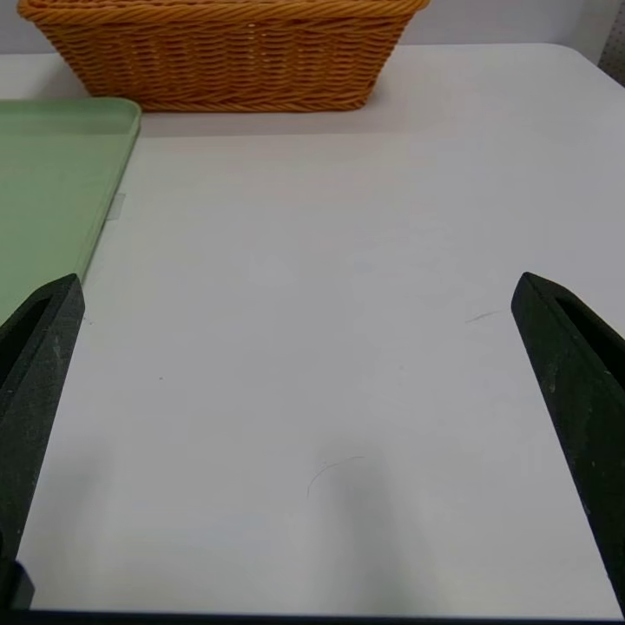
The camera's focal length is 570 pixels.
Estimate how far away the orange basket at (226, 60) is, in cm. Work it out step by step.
Actual size ≈ 24.4 cm
Edge pixels: (61, 56), (390, 56)
Apparent size = 390 - 61 = 329 px
Depth = focal length · actual size / apparent size = 570 · 24.4 / 329 = 42.3 cm
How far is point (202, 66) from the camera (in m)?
0.42
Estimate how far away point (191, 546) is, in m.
0.19
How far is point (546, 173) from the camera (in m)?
0.37
